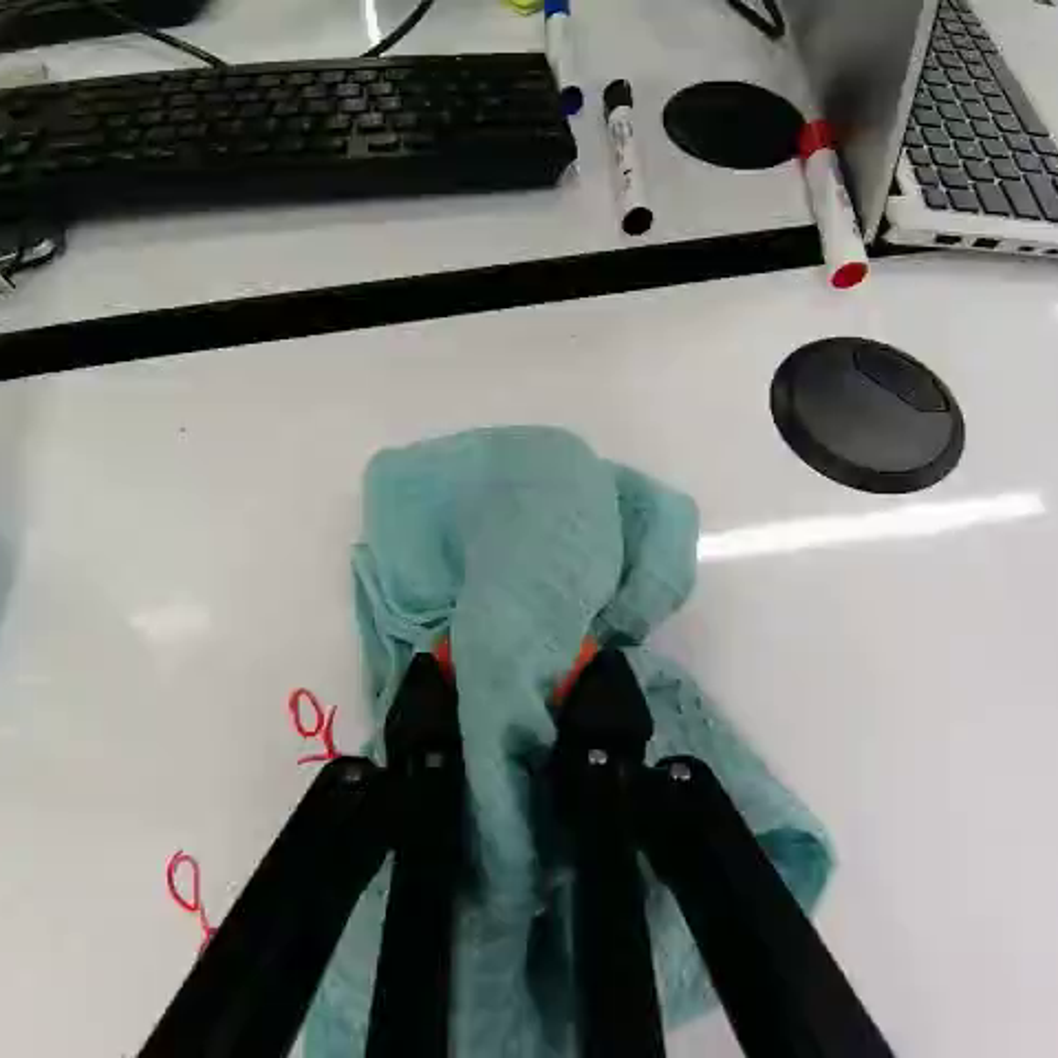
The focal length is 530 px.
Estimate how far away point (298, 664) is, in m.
0.211
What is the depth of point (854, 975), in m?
0.171
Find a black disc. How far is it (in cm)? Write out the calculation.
Position in the image: (860, 408)
Opposite edges: (772, 383), (962, 447)
Apparent span = sqrt((962 - 772)^2 + (447 - 383)^2) = 200 px
Actual span: about 9.2 cm
Depth = focal length * actual span / apparent span = 530 * 9.2 / 200 = 24.4 cm
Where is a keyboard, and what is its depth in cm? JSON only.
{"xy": [984, 155], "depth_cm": 30.0}
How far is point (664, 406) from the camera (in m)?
0.257
